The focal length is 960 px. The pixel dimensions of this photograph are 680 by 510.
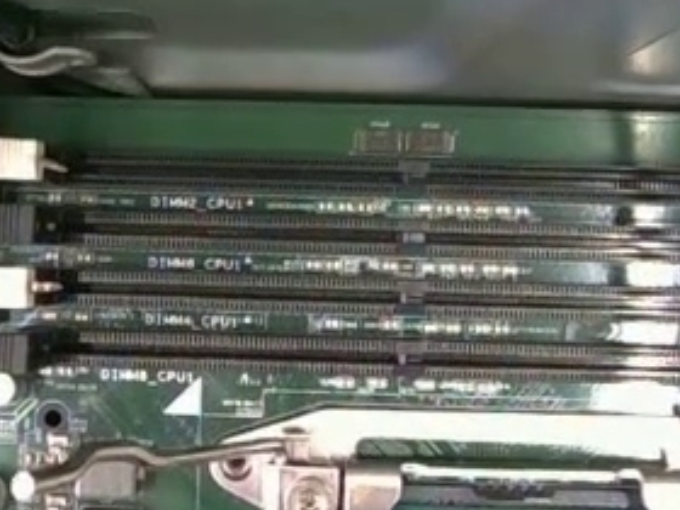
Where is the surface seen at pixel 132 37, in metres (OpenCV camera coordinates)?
(-0.032, -0.033, 0.143)

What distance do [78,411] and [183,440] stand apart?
0.019 metres

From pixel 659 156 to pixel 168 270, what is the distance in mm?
87

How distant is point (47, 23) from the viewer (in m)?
0.136

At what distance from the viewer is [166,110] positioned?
0.165m

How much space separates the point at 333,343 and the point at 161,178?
0.041 metres

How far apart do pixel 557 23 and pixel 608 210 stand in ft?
0.172

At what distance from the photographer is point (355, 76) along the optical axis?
0.161 metres

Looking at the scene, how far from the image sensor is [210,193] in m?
0.166

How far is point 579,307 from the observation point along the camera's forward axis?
0.170 metres

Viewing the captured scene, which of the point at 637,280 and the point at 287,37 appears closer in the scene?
the point at 287,37

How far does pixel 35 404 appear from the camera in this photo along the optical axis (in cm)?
16.4

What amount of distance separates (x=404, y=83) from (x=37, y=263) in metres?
0.070

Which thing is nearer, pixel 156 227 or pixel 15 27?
pixel 15 27

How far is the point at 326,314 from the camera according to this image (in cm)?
16.7

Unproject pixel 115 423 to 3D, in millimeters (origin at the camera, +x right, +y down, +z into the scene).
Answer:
(-39, 29, 165)

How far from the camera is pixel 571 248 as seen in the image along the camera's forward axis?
0.170m

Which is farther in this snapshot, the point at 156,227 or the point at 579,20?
the point at 156,227

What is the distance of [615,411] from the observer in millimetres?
170

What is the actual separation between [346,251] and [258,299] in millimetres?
17

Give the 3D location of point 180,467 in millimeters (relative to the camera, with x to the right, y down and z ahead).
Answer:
(-28, 37, 166)
